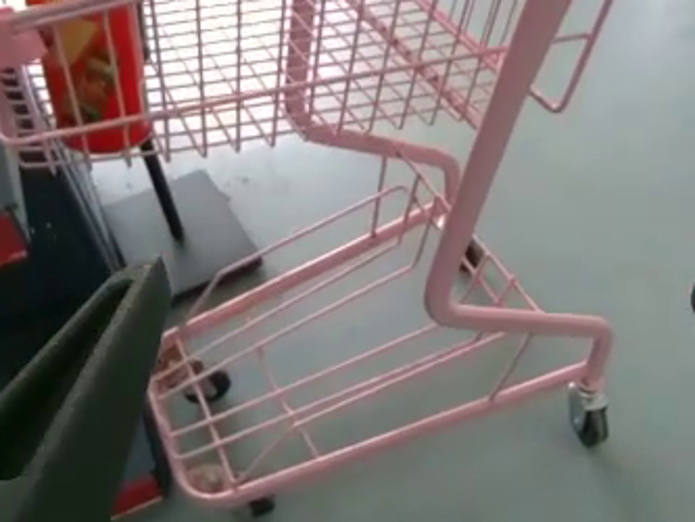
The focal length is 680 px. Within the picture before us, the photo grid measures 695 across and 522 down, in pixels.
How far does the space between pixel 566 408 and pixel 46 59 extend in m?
0.893

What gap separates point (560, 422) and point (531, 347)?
13.1 cm

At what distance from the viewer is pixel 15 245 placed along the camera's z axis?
2.030ft

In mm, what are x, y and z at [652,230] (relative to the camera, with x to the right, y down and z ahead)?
(602, -58, 1328)

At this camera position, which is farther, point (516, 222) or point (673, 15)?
point (673, 15)

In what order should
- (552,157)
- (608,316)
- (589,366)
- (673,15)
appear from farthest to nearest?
1. (673,15)
2. (552,157)
3. (608,316)
4. (589,366)

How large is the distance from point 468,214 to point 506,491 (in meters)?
0.534

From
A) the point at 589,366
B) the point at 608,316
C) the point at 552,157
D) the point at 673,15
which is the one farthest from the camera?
the point at 673,15

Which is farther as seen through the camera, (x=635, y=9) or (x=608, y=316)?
(x=635, y=9)

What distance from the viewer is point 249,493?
32.57 inches

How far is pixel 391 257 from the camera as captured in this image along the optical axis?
126.2 centimetres

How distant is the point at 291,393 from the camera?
106.0 centimetres

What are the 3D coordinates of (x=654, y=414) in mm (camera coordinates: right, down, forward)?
(485, 242, 1044)

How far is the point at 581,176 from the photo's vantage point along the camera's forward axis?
1.435 meters

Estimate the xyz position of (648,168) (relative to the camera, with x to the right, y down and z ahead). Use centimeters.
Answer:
(64.5, -19.7, 145.1)

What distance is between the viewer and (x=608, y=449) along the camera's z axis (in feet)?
3.289

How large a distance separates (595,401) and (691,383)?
0.754ft

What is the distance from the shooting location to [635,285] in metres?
1.233

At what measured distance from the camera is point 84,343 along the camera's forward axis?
94 mm

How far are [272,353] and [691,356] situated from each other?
2.304 feet

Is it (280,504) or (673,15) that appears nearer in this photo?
(280,504)

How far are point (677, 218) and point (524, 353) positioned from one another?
525 mm

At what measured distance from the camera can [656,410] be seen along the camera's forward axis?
41.22 inches
